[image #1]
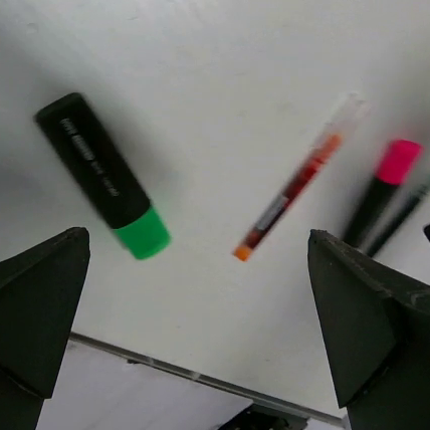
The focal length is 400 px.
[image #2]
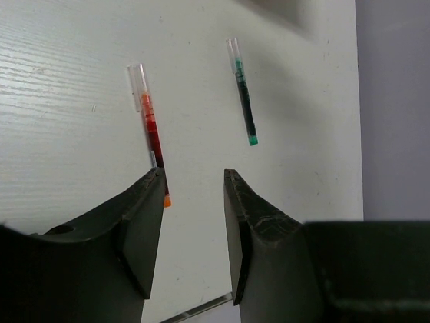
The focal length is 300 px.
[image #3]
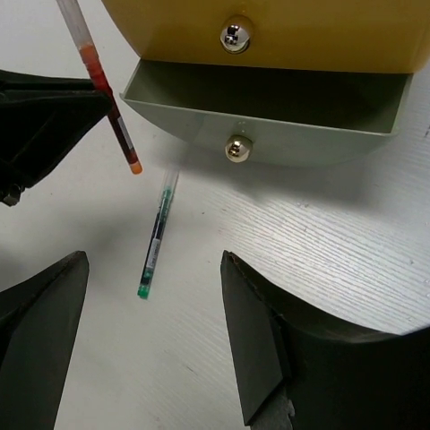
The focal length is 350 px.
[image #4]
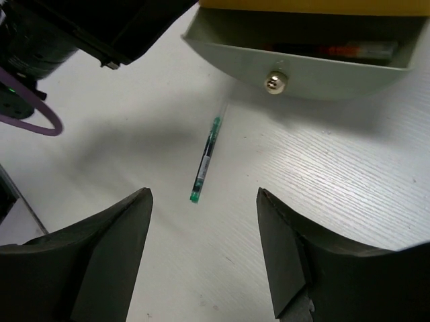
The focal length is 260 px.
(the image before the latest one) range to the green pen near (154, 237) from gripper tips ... 21 cm
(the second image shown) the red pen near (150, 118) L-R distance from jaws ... left: 5 cm
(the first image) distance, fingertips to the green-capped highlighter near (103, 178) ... 7 cm
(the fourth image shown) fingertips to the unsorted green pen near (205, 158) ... 19 cm
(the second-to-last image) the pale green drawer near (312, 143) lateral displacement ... right: 11 cm
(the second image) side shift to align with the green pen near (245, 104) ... right: 6 cm
